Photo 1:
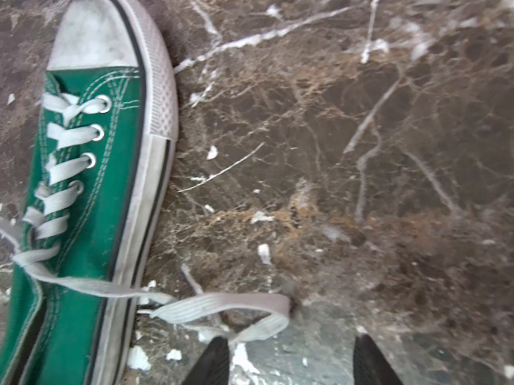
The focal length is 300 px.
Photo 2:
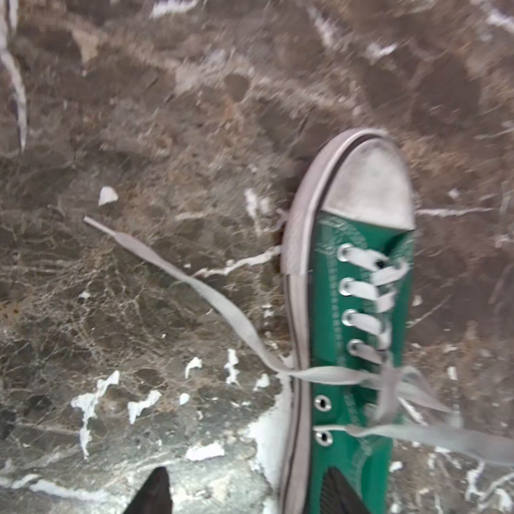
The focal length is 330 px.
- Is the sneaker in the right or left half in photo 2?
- right
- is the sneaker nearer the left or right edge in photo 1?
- left
